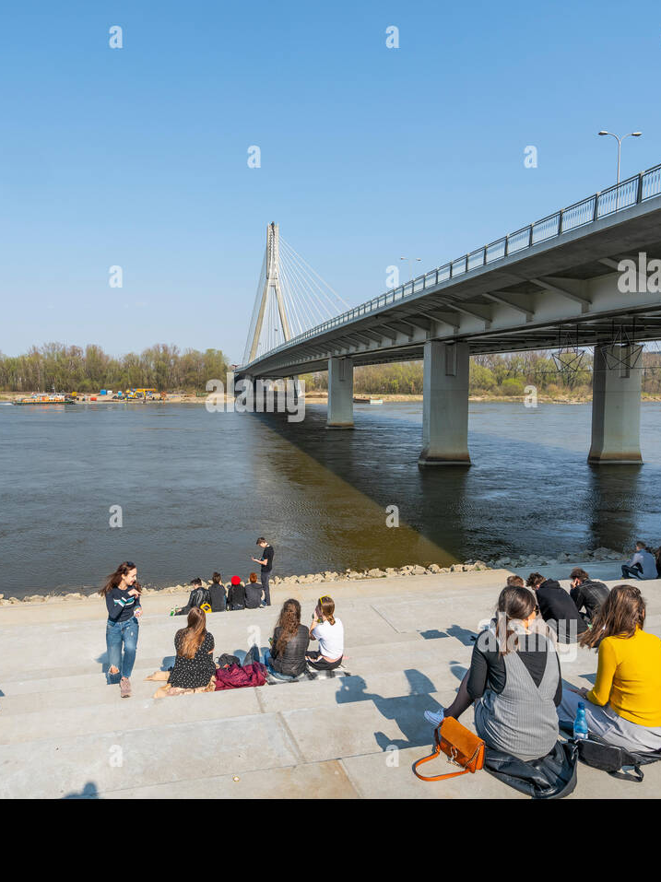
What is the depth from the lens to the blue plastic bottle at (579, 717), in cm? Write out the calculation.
Edges: (580, 699), (580, 740)
True span parallel to the image plane ≈ 27.8 cm
Span in the image = 740 - 699 = 41 px
Focal length ≈ 650 px
Depth = focal length · true span / span in the image = 650 · 27.8 / 41 = 440.7 cm
